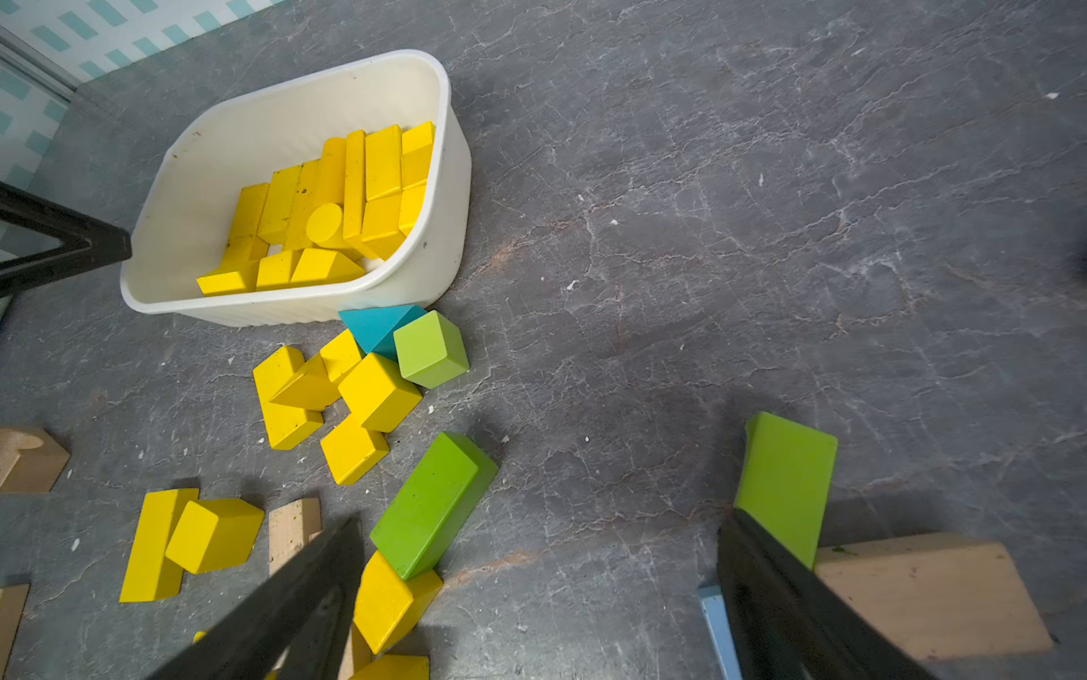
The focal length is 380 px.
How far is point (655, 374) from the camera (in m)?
0.208
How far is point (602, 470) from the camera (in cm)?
20.0
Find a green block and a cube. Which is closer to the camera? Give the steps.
Green block: at (424, 518), depth ≈ 19.1 cm
Cube: at (432, 355), depth ≈ 21.5 cm
Compare the depths: 19.1 < 21.5
Answer: green block
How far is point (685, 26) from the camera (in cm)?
28.1
